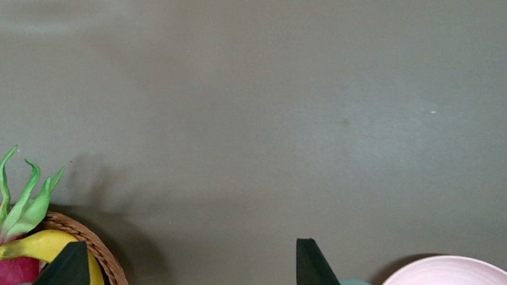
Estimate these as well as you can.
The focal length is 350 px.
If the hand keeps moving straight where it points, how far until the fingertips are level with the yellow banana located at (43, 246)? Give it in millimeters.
220 millimeters.
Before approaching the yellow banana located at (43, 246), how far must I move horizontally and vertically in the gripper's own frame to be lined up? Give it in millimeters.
181 millimeters to the left; 103 millimeters down.
